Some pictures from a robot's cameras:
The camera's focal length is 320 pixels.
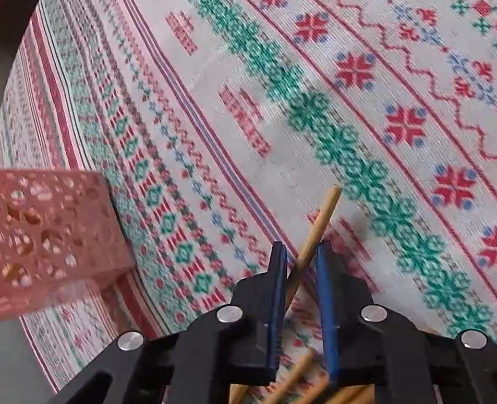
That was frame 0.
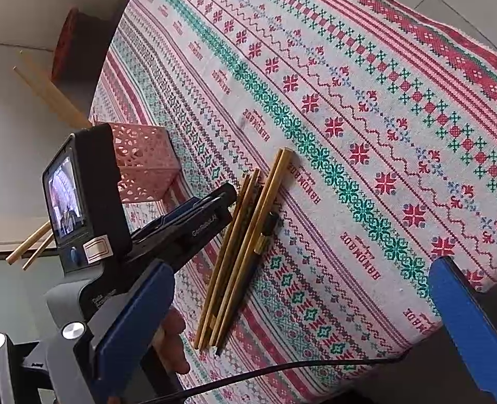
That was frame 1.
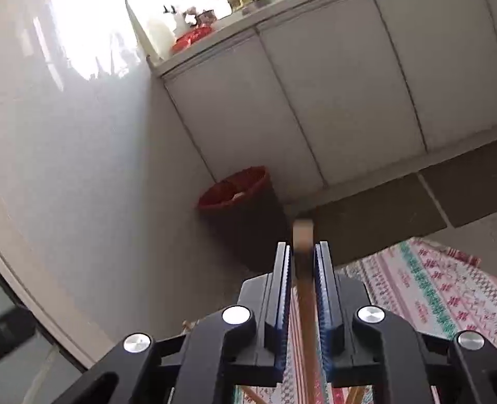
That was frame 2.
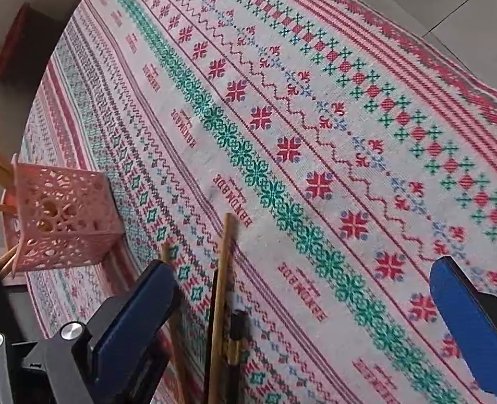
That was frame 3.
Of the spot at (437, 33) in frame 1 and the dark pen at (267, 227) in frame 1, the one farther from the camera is the dark pen at (267, 227) in frame 1.
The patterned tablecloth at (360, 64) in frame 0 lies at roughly 0.108 m from the camera.
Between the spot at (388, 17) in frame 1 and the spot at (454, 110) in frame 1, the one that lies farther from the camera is the spot at (388, 17) in frame 1.
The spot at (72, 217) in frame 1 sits 0.174 m from the camera.
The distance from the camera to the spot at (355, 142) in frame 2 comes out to 1.080 m.
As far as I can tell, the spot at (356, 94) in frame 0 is 0.110 m from the camera.
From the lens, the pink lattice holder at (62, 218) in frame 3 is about 0.232 m away.
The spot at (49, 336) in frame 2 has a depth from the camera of 0.391 m.
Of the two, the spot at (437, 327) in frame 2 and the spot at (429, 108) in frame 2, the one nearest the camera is the spot at (437, 327) in frame 2.
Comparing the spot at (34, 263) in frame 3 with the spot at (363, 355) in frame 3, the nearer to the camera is the spot at (363, 355) in frame 3.
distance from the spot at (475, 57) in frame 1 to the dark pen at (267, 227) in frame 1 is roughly 0.208 m
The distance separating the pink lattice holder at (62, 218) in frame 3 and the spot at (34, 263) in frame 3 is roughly 0.051 m.
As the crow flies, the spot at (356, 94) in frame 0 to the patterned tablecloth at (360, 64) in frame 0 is 0.012 m.
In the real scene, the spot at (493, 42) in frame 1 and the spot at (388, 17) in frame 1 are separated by 0.276 m, point to point.
